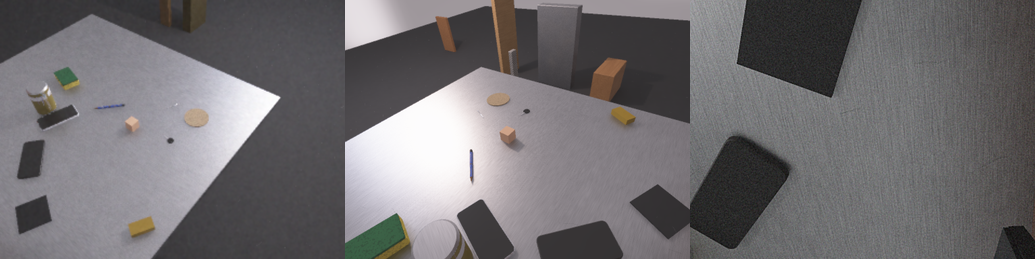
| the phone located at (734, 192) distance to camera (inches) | 16.3 |
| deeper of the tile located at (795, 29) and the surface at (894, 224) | surface at (894, 224) |
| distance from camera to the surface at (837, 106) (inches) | 13.8 |
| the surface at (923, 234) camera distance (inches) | 16.2 |
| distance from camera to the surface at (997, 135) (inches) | 13.4 |
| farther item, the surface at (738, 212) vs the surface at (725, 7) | surface at (738, 212) |
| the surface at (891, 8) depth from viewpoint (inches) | 11.8 |
